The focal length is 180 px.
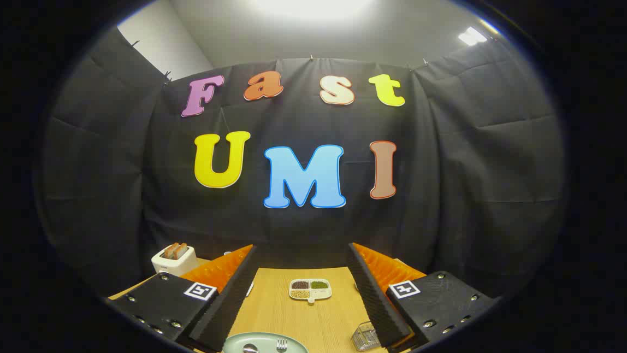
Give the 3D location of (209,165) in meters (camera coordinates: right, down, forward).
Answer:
(-0.476, -0.057, 0.724)

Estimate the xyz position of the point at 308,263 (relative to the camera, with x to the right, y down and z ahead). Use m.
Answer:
(-0.019, 0.459, 0.733)

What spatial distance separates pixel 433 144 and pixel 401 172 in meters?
0.240

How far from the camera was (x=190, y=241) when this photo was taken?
0.711 meters

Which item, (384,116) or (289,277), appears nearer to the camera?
(289,277)

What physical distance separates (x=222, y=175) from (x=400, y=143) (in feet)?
2.718

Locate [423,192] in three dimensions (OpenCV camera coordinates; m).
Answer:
(0.518, 0.086, 0.732)

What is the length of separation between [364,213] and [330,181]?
22.3cm

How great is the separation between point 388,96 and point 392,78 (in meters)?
0.156

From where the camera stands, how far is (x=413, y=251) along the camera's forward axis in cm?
73.1

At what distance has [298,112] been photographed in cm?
73.9

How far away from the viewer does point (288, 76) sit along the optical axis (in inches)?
29.30

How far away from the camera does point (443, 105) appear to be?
25.97 inches

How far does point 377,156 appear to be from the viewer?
750mm

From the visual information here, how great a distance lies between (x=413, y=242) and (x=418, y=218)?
148mm

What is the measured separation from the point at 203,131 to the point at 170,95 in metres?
0.474

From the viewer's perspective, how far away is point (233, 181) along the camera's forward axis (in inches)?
28.59

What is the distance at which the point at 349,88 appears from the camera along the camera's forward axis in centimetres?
75.2

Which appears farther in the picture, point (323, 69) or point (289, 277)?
point (323, 69)

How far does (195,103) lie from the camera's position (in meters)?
0.728
